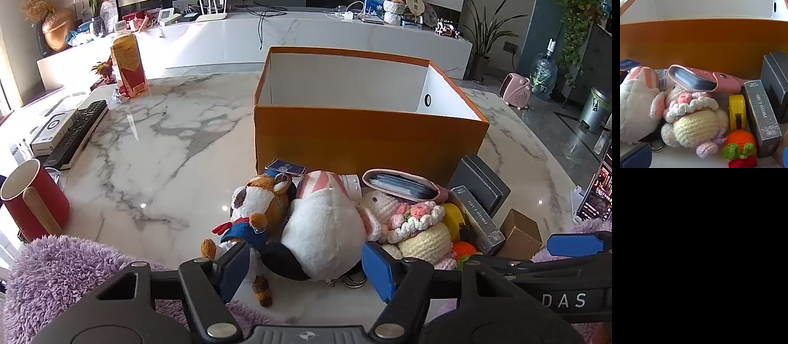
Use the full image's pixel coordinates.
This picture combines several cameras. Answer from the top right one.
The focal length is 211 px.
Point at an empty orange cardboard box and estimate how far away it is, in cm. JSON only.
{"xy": [699, 38], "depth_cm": 29.6}
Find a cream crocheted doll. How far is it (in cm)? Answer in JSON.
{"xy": [693, 122], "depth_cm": 22.5}
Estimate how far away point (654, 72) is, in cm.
29.8
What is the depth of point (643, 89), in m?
0.27
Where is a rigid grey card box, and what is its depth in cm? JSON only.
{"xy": [762, 117], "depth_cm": 24.0}
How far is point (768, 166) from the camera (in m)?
0.24
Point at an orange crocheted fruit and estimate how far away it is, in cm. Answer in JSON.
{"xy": [740, 140], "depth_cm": 23.9}
